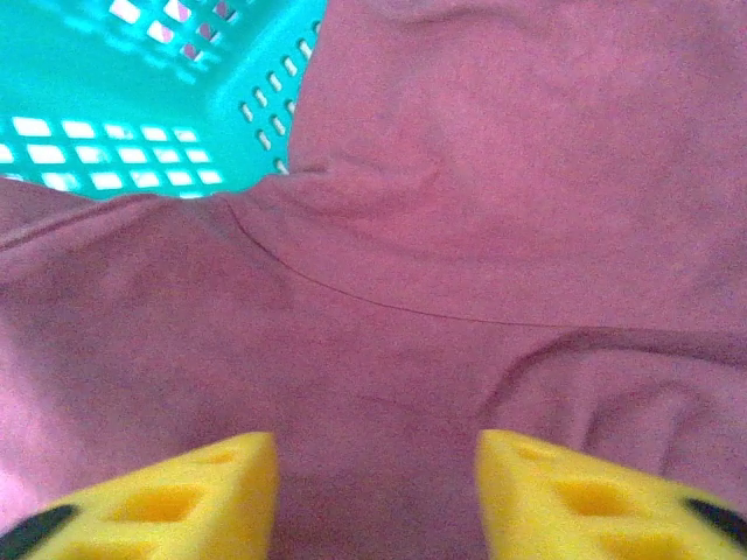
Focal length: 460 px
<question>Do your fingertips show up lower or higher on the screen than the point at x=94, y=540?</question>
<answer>The fingertips are higher in the photo.</answer>
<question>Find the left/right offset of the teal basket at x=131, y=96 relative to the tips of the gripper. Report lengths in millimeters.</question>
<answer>90 mm left, more or less.</answer>
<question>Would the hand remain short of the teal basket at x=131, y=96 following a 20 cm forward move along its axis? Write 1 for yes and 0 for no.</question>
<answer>0</answer>
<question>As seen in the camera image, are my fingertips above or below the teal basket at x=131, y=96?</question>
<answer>The fingertips appear below the teal basket at x=131, y=96 in the camera image.</answer>
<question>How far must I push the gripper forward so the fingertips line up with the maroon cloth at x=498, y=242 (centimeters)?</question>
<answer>7.0 cm.</answer>
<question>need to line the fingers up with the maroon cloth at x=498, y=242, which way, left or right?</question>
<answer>For the maroon cloth at x=498, y=242, it's right.</answer>
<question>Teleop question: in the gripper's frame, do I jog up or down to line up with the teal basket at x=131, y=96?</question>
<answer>The gripper should go up.</answer>
